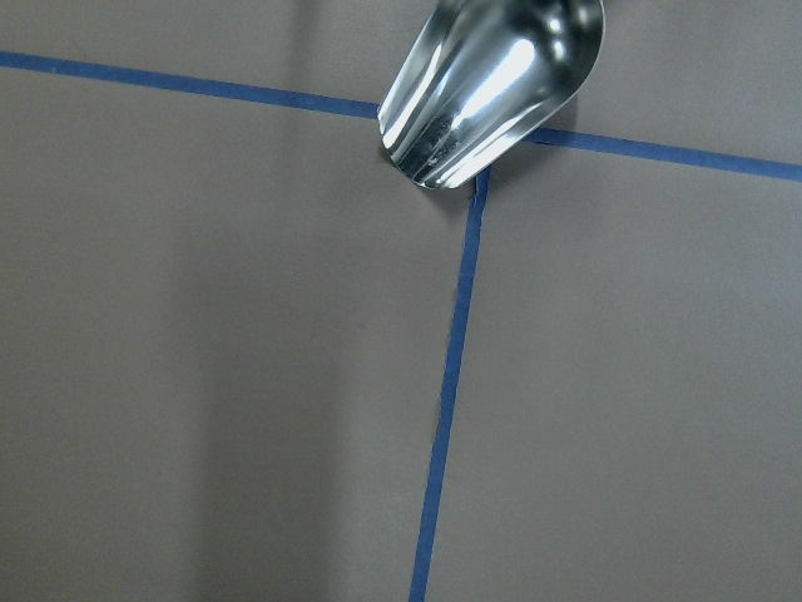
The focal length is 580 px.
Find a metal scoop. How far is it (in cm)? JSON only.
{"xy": [491, 68], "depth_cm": 34.5}
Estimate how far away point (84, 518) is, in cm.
37.9
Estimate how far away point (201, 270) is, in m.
0.376
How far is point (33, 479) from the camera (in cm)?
38.0
